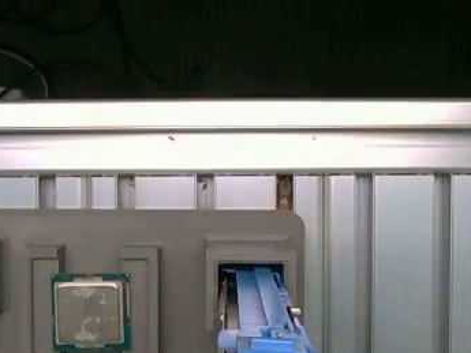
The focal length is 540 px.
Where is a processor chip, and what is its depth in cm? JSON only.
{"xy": [92, 322], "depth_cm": 25.2}
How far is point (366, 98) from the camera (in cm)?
27.1
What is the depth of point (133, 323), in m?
0.255
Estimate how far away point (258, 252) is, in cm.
24.4
